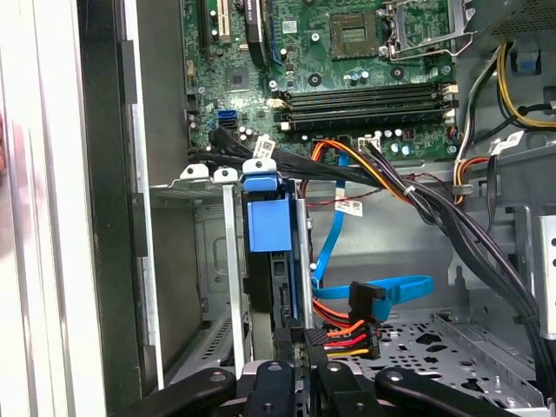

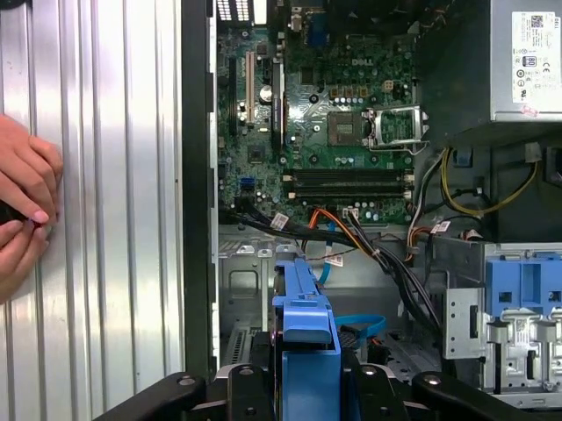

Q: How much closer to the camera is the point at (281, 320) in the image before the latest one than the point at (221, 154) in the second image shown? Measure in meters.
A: 0.24 m
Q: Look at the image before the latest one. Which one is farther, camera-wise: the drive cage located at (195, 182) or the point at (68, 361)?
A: the point at (68, 361)
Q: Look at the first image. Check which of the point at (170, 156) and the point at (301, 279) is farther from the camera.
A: the point at (170, 156)
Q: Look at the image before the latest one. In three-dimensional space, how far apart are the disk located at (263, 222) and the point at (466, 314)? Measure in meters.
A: around 0.25 m
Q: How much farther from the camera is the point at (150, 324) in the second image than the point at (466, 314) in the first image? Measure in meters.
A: 0.13 m
